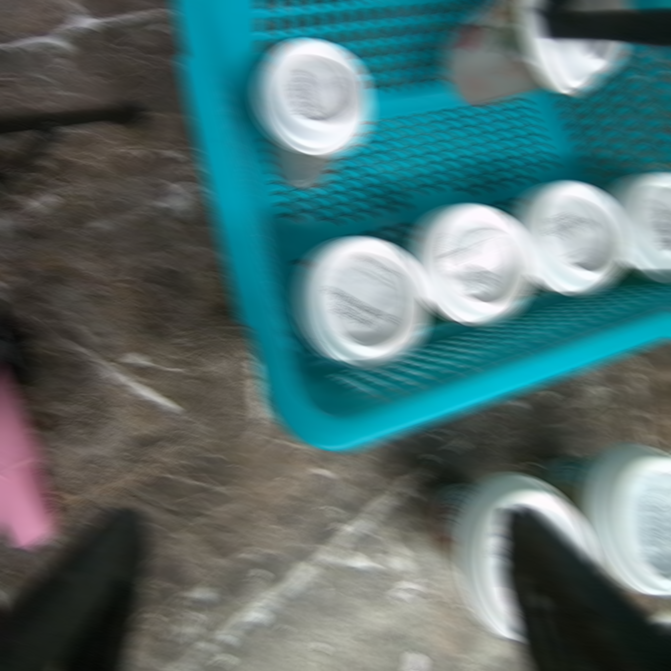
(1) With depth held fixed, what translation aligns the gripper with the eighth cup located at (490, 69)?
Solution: right by 0.098 m, up by 0.088 m
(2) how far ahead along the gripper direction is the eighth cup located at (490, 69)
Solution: 0.207 m
